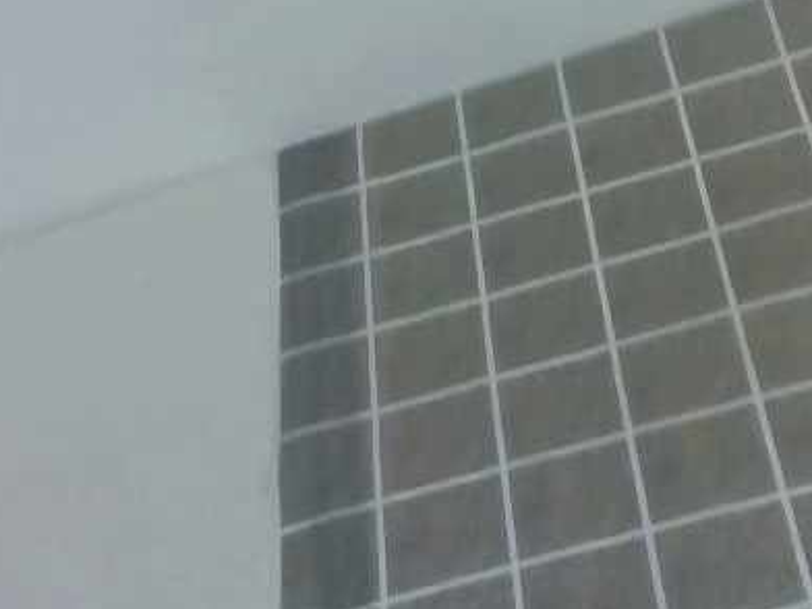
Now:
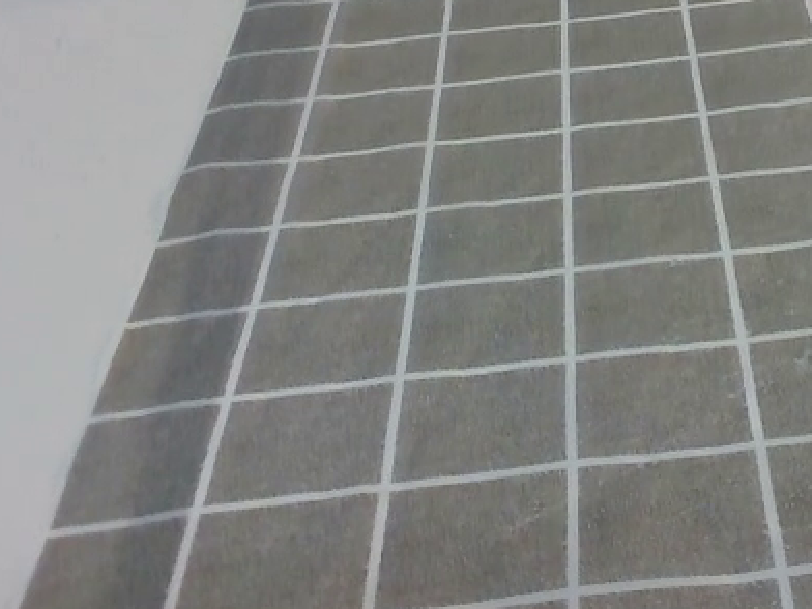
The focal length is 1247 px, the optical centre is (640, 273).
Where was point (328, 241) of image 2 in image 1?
[426, 517]
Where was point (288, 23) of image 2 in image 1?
[325, 220]
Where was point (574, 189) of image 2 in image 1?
[633, 427]
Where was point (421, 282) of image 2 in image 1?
[519, 563]
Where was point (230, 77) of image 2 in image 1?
[289, 305]
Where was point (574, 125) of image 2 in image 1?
[619, 340]
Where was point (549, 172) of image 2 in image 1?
[607, 407]
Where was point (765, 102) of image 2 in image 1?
[791, 291]
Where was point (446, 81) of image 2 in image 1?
[489, 291]
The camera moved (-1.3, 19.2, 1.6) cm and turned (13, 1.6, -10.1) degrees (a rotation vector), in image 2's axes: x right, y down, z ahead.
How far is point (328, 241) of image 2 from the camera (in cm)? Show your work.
Match in image 1: (426, 517)
Lens distortion: small
With the camera's turn undone = (426, 517) rotated by (-13, -1.6, 10.1) degrees = (305, 781)
Parallax in y = 781 - 241 = 540 px
Pixels from centre = 781 - 273 = 508 px
Depth = (focal length * move down - pixels from centre * move ahead) / parallax = (1247 * 19.2 - 508 * 1.6) / 540 = (23942.4 - 812.8) / 540 = 23129.6 / 540 = 42.8 cm
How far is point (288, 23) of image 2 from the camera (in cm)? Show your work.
Match in image 1: (325, 220)
Lens distortion: small
With the camera's turn undone = (325, 220) rotated by (-13, -1.6, 10.1) degrees = (273, 446)
Parallax in y = 446 - 23 = 423 px
Pixels from centre = 446 - 273 = 173 px
Depth = (focal length * move down - pixels from centre * move ahead) / parallax = (1247 * 19.2 - 173 * 1.6) / 423 = (23942.4 - 276.8) / 423 = 23665.6 / 423 = 55.9 cm
